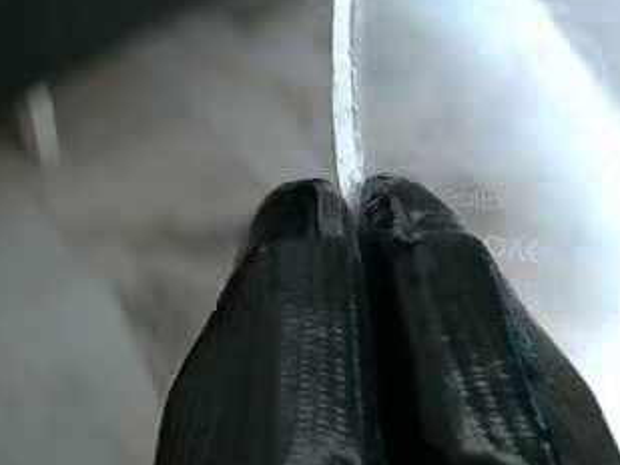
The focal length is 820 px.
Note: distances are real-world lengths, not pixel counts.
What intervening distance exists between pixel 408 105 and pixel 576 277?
3.3 centimetres

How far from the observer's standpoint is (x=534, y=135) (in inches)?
4.85

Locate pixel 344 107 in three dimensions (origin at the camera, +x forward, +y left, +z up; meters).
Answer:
(0.099, -0.004, 0.016)

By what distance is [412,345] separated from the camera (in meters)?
0.07

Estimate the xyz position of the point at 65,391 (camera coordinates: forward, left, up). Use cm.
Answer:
(97.0, 28.7, -18.4)

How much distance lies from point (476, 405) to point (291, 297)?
1.6 cm

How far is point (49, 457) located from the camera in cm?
92.0

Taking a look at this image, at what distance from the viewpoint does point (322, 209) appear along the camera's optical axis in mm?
84

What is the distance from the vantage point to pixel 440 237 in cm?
7.7

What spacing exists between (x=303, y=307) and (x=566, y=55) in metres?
0.09

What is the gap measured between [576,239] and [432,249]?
0.164ft

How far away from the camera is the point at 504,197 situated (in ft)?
0.38

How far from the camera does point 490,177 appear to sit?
4.62 inches

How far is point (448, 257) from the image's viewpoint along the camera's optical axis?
73 mm

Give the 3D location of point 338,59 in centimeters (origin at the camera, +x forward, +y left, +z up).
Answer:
(9.6, -0.3, 2.1)

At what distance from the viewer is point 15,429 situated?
93.5 cm
